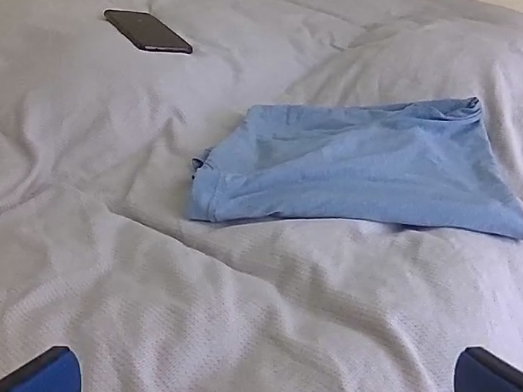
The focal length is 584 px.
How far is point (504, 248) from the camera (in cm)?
46.9
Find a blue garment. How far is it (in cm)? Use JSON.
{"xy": [358, 176], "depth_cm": 52.6}
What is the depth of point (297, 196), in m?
0.489
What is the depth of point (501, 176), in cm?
55.5
